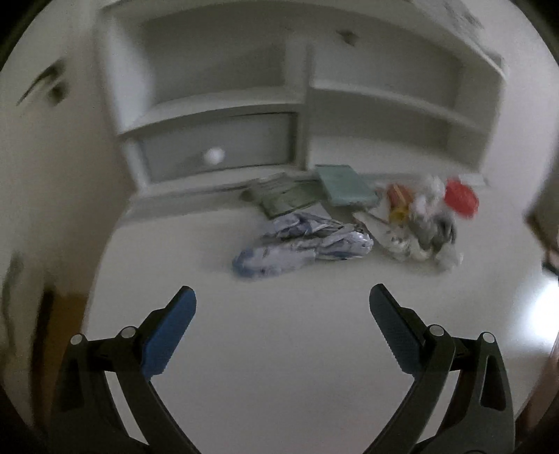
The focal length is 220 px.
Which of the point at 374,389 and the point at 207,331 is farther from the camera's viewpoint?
the point at 207,331

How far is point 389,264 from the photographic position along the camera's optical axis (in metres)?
0.184

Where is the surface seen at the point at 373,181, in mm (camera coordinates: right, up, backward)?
(140, 72, -286)

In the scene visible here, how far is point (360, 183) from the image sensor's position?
25.5 centimetres

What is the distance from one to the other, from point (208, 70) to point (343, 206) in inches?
11.90

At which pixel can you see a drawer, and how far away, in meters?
(217, 146), 0.257 meters

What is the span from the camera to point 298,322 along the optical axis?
150 millimetres

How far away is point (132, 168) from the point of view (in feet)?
0.768

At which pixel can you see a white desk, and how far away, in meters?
(279, 349), 0.135 meters

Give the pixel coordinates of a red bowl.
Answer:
[461, 199]

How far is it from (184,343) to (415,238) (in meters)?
0.228

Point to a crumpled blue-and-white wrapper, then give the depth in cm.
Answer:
[300, 244], 19.4 cm

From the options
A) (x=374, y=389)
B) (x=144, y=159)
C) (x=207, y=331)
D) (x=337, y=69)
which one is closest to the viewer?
(x=374, y=389)

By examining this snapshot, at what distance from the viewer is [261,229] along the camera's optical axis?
8.65 inches

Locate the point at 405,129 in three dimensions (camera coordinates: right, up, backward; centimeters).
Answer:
(30.1, 23.9, -40.0)

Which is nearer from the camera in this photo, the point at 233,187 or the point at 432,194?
the point at 432,194

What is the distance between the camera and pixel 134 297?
0.523ft

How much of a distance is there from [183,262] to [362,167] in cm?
29.1

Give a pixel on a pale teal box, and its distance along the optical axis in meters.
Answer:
[346,185], 0.252 meters

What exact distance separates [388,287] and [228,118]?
251mm

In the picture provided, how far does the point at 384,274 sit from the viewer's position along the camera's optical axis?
17.7 cm

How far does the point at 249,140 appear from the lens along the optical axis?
0.259 m

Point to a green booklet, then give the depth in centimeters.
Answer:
[283,195], 25.8 centimeters
